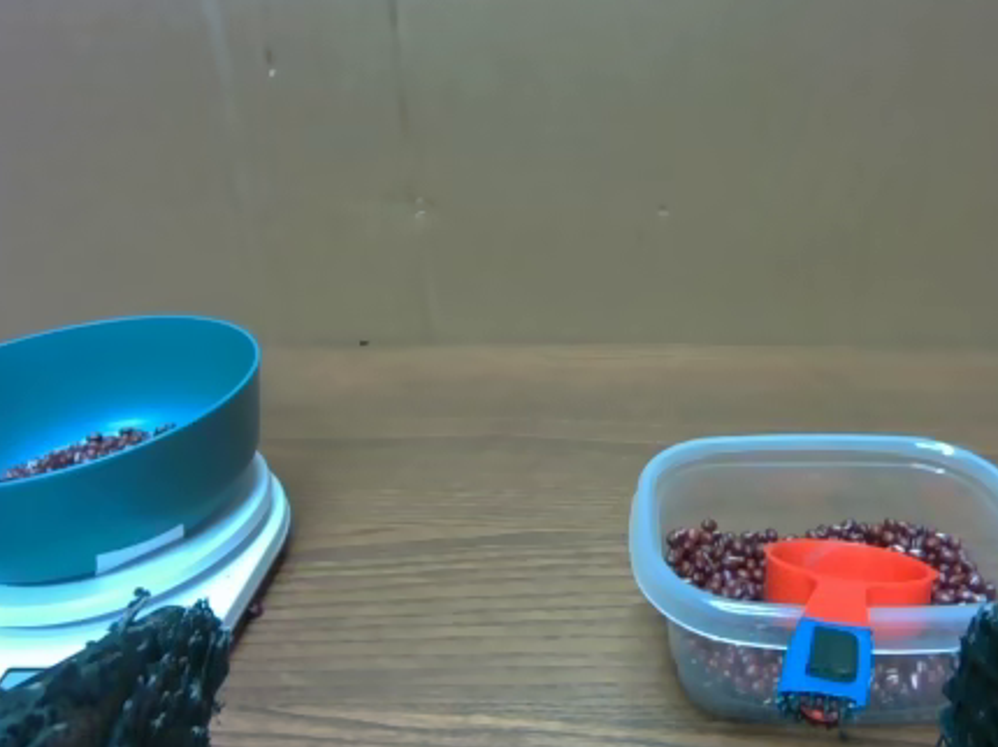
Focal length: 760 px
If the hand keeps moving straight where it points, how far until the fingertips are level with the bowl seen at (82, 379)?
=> 29.8 cm
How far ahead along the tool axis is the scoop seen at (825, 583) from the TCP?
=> 13.5 cm
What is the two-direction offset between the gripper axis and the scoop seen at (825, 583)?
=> Right: 7.9 cm and down: 10.3 cm
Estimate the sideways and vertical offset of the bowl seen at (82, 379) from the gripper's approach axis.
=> Left: 28.3 cm and down: 10.3 cm
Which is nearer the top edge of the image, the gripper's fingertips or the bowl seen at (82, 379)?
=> The bowl seen at (82, 379)
